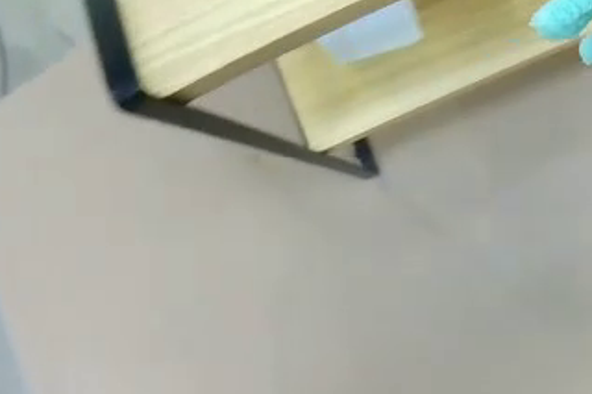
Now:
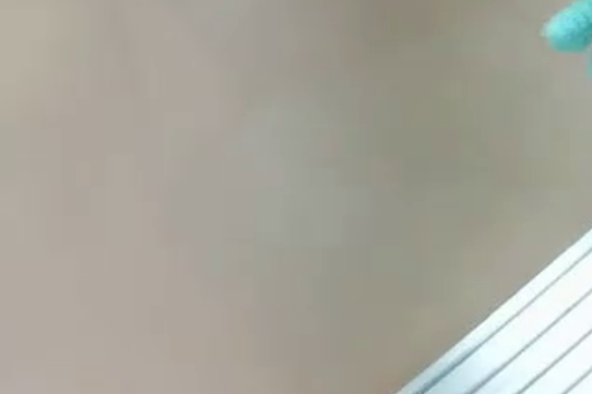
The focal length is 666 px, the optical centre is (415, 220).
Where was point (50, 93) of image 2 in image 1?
[212, 327]
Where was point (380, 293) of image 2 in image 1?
out of view
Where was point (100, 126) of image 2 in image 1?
[249, 371]
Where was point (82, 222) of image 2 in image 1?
out of view
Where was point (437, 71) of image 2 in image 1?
out of view
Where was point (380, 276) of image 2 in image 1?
out of view
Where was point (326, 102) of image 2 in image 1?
out of view
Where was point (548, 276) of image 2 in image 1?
out of view
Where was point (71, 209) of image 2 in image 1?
out of view
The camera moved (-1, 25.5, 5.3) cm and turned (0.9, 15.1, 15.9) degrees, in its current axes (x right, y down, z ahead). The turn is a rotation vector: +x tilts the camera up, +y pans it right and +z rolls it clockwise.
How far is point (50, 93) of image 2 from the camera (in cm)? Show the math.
Same point in image 1: (212, 327)
Lens distortion: too large to triangulate
Depth: about 43.2 cm
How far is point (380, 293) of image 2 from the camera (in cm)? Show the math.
Same point in image 1: out of view, so can't triangulate
Depth: about 46.0 cm
